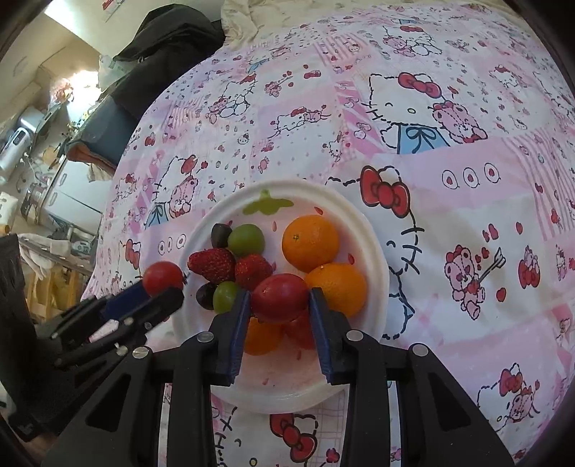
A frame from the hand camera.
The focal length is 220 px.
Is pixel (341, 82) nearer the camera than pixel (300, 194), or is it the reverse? Pixel (300, 194)
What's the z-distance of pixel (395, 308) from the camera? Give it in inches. 5.3in
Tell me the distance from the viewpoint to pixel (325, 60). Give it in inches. 10.1in
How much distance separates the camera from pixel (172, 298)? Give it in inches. 5.6in
